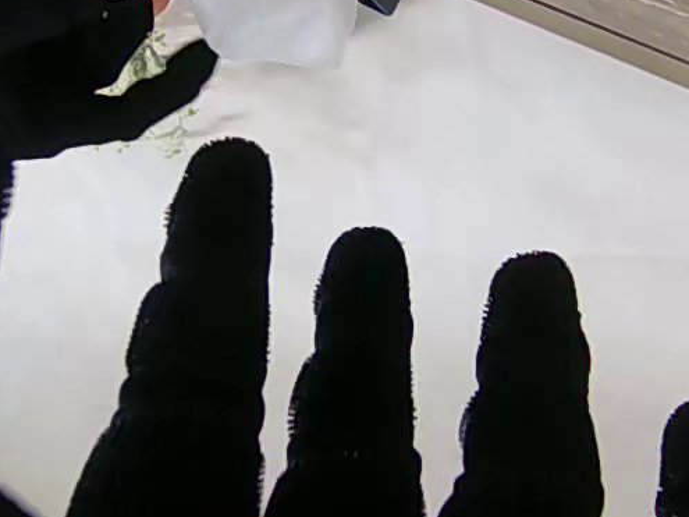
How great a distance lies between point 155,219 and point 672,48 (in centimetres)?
46.8

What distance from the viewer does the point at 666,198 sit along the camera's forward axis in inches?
21.87

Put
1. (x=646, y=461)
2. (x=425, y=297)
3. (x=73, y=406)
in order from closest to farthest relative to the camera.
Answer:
(x=646, y=461) < (x=425, y=297) < (x=73, y=406)

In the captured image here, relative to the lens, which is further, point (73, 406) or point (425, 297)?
point (73, 406)

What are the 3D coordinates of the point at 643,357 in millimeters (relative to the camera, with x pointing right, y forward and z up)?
(208, 556, -67)

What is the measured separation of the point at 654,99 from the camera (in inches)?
21.97

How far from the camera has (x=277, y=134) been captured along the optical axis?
67.5cm

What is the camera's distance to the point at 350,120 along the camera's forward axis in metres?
0.649

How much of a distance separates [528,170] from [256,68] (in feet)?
0.857

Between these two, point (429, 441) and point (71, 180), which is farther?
point (71, 180)

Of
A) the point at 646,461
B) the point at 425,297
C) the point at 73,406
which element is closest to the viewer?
the point at 646,461

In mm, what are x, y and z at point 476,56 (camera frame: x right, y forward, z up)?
(106, 608, 164)

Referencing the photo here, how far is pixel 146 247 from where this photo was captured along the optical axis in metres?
0.721

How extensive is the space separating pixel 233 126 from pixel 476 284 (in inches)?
10.43

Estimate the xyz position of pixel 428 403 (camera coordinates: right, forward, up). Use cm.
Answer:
(6.4, 61.0, -11.0)

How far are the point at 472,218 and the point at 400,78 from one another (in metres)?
0.132

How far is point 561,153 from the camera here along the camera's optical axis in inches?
22.94

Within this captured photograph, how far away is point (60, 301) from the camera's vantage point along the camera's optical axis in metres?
0.756

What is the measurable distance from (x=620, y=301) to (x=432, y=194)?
0.527ft

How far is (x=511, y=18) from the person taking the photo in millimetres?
597

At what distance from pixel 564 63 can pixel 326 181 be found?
0.215 meters

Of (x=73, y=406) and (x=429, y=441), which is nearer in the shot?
(x=429, y=441)

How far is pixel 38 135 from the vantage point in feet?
1.064
